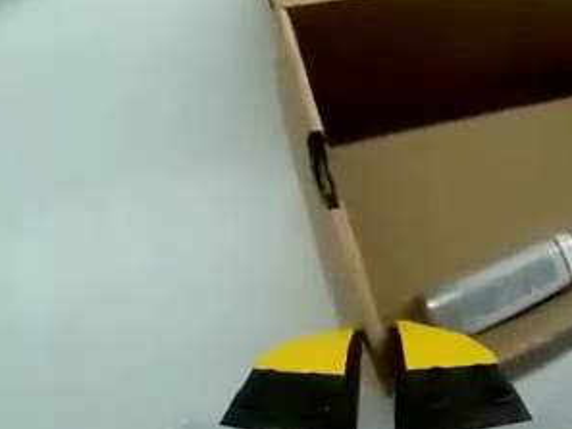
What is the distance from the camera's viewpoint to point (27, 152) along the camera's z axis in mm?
239

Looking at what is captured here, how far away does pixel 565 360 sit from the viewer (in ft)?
0.592

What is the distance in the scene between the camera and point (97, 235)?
0.219 m

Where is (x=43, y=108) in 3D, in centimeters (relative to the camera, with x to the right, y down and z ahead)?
(-18.0, -6.5, 25.0)

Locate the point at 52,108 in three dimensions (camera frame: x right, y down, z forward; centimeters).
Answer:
(-17.0, -6.5, 25.0)

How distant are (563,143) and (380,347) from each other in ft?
0.682

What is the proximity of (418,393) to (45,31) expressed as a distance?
0.358m

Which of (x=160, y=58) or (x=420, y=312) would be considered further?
(x=160, y=58)

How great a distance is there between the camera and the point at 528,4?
166mm

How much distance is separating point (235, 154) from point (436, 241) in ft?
0.398

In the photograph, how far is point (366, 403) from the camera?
18.3 centimetres

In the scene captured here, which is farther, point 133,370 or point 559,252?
point 133,370

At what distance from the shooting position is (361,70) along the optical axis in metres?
0.194

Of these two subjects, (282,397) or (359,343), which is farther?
(359,343)

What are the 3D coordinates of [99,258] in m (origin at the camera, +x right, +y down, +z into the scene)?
(-0.108, 0.028, 0.215)

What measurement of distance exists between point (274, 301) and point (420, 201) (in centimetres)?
9.5

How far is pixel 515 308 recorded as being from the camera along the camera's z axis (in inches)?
6.55

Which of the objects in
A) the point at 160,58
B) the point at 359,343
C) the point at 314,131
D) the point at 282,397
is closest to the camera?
the point at 282,397

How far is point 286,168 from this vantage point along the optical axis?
0.227 metres

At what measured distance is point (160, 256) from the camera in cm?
21.4

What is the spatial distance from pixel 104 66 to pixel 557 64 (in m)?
0.317

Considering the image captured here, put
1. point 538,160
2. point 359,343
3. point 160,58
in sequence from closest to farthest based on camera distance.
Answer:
point 359,343 → point 538,160 → point 160,58

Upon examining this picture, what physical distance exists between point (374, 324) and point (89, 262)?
0.566ft
